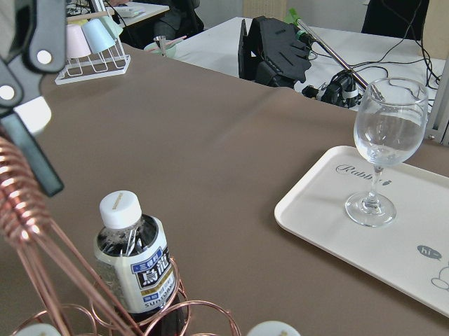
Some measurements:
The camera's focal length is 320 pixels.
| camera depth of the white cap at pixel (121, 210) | 25.8cm |
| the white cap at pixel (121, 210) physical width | 3.1cm |
